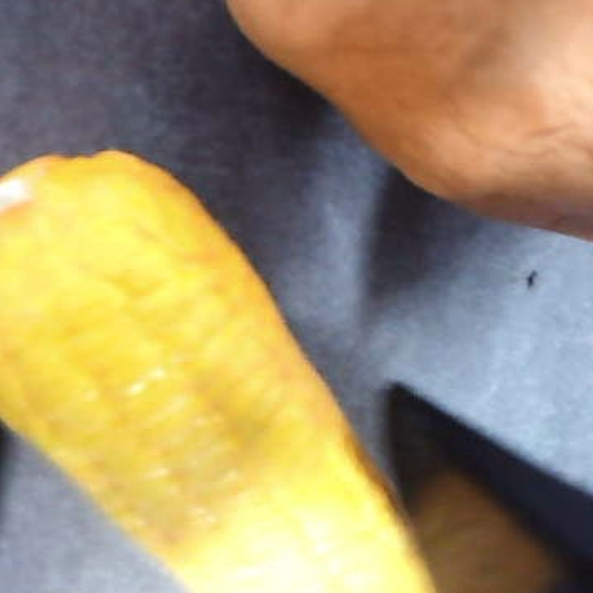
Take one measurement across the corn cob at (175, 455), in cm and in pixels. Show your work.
Physical size ≈ 3.6 cm
Endpoints: (105, 512), (303, 353)
Size in the image = √((303 - 105)² + (512 - 353)²) = 254 px
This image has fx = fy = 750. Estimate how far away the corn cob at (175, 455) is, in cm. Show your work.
Distance from the camera = focal length · physical size / size in the image = 750 · 3.6 / 254 = 10.6 cm
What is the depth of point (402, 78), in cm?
10.1
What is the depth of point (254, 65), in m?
0.137
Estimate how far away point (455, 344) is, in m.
0.162
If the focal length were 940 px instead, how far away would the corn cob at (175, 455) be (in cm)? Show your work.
Distance from the camera = focal length · physical size / size in the image = 940 · 3.6 / 254 = 13.3 cm
